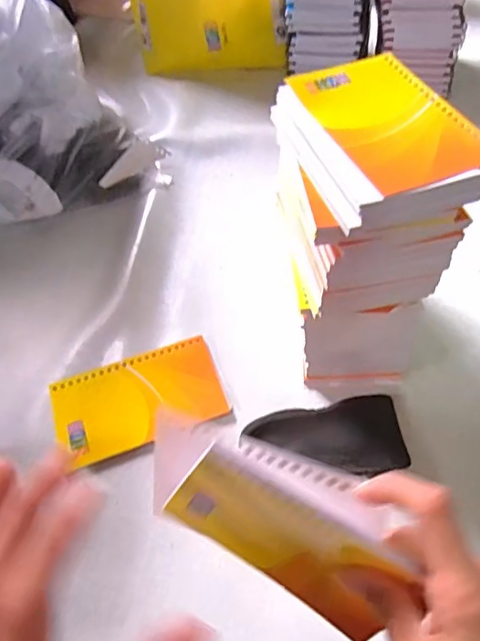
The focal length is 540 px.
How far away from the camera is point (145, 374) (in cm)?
46.0

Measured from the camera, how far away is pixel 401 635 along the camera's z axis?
0.796 feet

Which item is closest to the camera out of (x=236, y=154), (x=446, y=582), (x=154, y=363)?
(x=446, y=582)

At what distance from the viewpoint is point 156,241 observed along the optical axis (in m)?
0.568

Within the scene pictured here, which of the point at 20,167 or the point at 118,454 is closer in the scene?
the point at 118,454

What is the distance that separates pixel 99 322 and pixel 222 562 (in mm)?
242

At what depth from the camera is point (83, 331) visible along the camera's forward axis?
50.0 cm

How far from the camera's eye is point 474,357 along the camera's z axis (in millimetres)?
436

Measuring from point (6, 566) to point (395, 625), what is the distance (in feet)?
0.554

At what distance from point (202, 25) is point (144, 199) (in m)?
0.257

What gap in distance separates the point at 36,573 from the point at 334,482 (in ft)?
0.454

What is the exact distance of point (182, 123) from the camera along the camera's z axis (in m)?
0.677

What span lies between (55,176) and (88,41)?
0.379 m

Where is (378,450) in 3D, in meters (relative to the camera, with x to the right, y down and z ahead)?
(0.101, 0.095, 0.391)

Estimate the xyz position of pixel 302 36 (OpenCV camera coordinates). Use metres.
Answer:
(0.077, -0.348, 0.651)

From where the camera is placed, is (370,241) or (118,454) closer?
(370,241)

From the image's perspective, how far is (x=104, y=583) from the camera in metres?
0.380

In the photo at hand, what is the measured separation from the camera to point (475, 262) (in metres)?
0.508

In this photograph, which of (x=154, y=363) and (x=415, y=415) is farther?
(x=154, y=363)

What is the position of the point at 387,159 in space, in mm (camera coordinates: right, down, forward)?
(83, -90, 295)

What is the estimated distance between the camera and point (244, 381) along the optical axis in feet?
1.493

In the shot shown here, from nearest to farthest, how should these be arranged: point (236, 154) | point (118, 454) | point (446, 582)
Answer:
point (446, 582) < point (118, 454) < point (236, 154)

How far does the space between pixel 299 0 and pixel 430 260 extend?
45.2 centimetres
